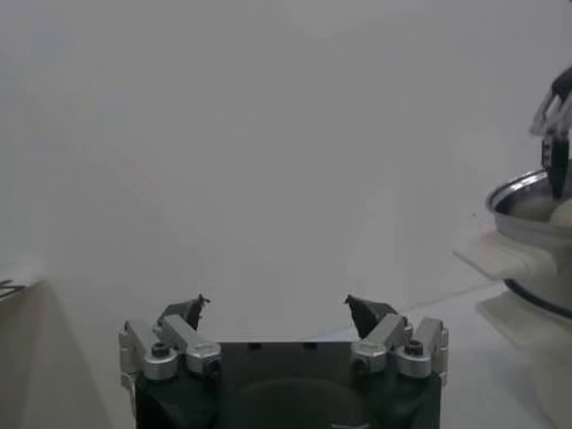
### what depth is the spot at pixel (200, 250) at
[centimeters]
Depth: 67.7 cm.

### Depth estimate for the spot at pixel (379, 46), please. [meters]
The spot at pixel (379, 46) sits about 0.626 m away.

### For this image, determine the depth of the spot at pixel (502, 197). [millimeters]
Roughly 414 mm from the viewpoint.

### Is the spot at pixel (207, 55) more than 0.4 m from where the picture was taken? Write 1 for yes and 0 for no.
1

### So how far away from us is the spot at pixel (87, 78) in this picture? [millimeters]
It's about 611 mm away.

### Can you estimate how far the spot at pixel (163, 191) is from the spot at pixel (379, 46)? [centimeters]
About 42.9 cm, straight-line.

